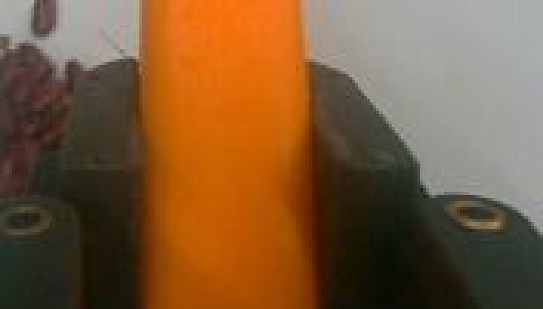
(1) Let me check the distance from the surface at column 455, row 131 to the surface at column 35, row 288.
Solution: 0.197 metres.
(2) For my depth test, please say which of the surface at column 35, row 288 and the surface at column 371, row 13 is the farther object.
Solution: The surface at column 371, row 13.
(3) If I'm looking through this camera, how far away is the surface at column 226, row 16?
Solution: 0.071 metres.
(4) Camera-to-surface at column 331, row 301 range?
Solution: 0.080 metres.
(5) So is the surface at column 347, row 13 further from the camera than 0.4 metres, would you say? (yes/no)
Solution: No.
